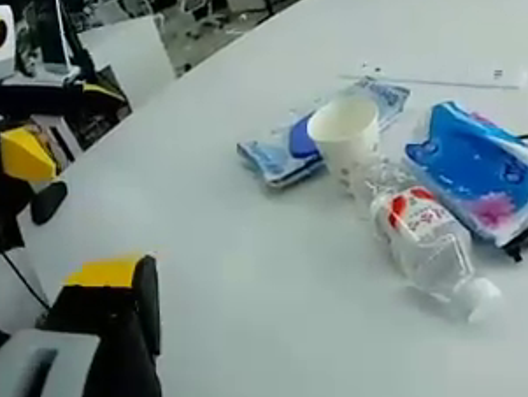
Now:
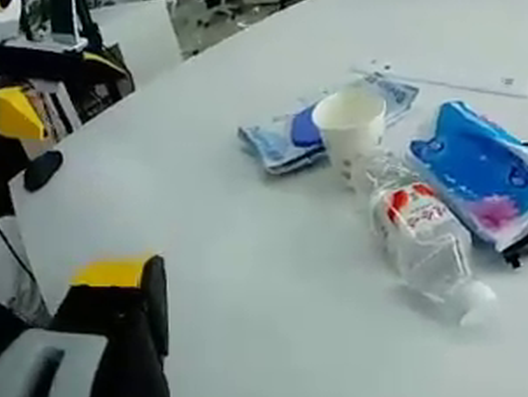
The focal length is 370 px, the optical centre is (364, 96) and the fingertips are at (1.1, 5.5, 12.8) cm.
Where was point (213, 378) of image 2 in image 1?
[221, 384]
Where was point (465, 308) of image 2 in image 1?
[470, 306]
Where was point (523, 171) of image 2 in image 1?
[517, 167]
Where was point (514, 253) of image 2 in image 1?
[515, 247]
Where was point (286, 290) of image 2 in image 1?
[296, 301]
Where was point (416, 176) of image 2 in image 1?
[413, 180]
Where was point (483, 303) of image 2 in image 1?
[487, 299]
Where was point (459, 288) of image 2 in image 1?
[463, 287]
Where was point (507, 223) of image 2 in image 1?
[505, 220]
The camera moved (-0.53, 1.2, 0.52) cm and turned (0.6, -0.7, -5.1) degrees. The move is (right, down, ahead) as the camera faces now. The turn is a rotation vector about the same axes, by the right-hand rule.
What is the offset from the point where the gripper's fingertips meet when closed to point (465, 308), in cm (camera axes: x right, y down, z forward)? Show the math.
Same point in image 1: (470, 306)
Lens distortion: too large to triangulate
Depth by eye ≈ 23.5 cm
Right of the camera ≈ 7.5 cm
Down from the camera ≈ 15.8 cm
From the fingertips = (right, down, depth) - fingertips = (7.5, 15.8, 23.5) - (1.1, 5.5, 12.8) = (6.4, 10.3, 10.7) cm
Would the fingertips close on that exact spot? no
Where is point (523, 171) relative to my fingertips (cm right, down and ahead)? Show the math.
Same point in image 1: (517, 167)
Lens distortion: significant, but it mostly cancels in the depth
Without the rotation = (517, 167) rotated by (-0.6, 0.7, 5.1) degrees = (516, 185)
Disparity in y = 185 - 171 = 14 px
Pixels from centre = 185 - 96 = 89 px
Depth = (focal length * move down - pixels from centre * move ahead) / disparity = (370 * 1.2 - 89 * 0.52) / 14 = (444 - 46.28) / 14 = 397.72 / 14 = 28.4 cm
Right of the camera ≈ 13.3 cm
Down from the camera ≈ 6.3 cm
From the fingertips = (right, down, depth) - fingertips = (13.3, 6.3, 28.4) - (1.1, 5.5, 12.8) = (12.2, 0.8, 15.6) cm
Would the fingertips close on that exact spot? no
